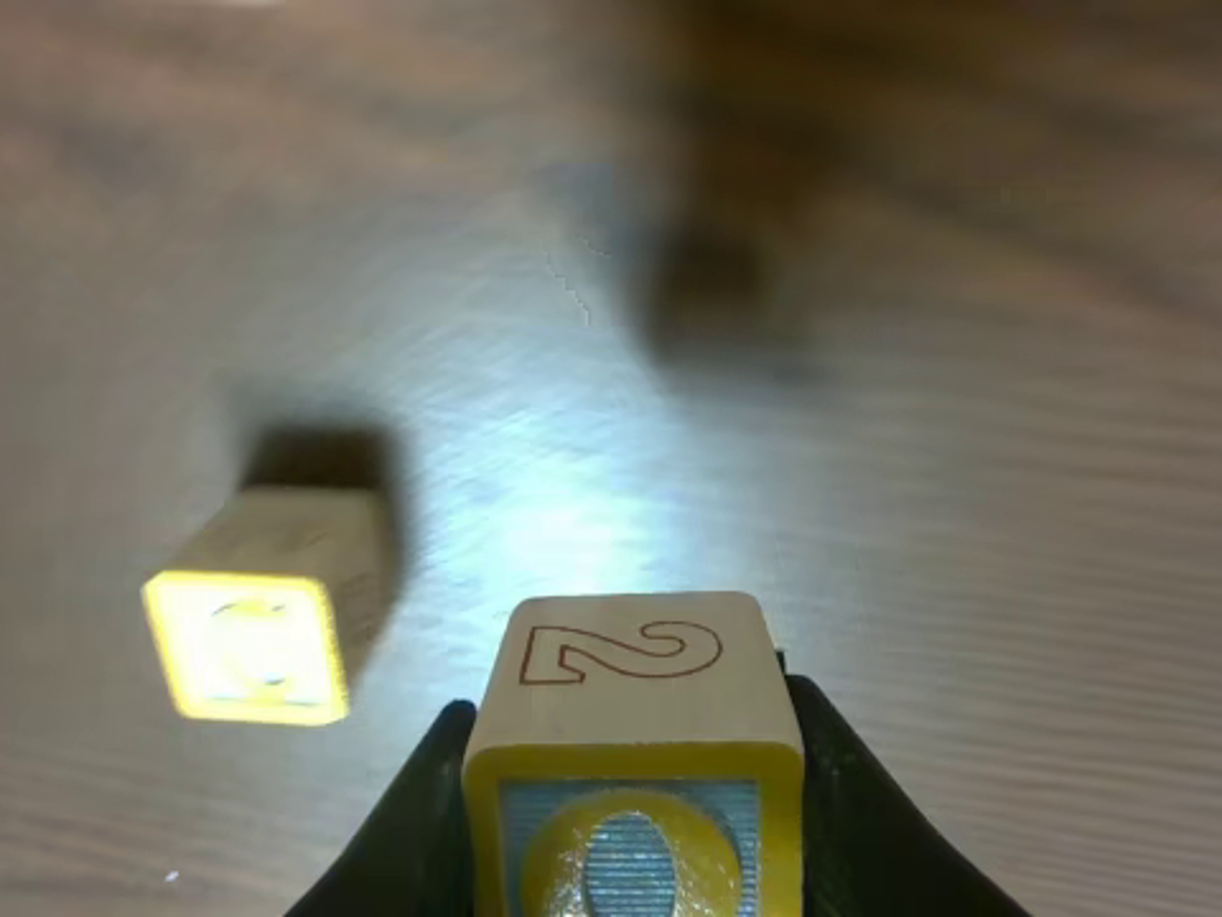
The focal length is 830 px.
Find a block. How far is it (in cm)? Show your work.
Position in the image: (637, 747)
Edge pixels: (467, 755), (800, 755)
Apparent span = 800 - 467 = 333 px
Physical span ~ 2.9 cm
Depth = focal length * physical span / apparent span = 830 * 2.9 / 333 = 7.2 cm
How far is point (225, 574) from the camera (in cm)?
13.1
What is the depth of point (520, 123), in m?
0.13
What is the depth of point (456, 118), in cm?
12.8
